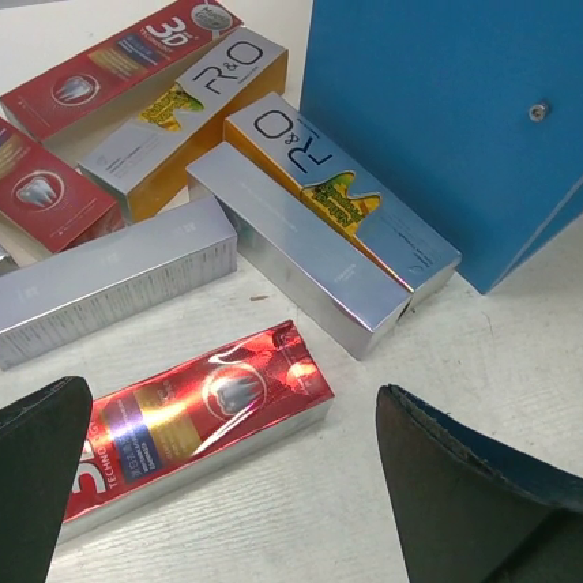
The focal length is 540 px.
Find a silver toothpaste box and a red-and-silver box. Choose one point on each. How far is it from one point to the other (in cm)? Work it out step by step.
Silver toothpaste box: pixel (36, 309), depth ≈ 31.1 cm
Red-and-silver box: pixel (162, 432), depth ≈ 28.4 cm
Gap in the image plane ≈ 10.2 cm
Depth gap = 31.1 − 28.4 = 2.7 cm
Total distance = √(gap in the image plane² + depth gap²) = √(10.2² + 2.7²) = 10.6 cm
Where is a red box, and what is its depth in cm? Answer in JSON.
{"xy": [8, 170], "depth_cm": 36.1}
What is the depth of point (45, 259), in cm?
32.5
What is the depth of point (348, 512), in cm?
30.6
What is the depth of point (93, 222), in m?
0.342
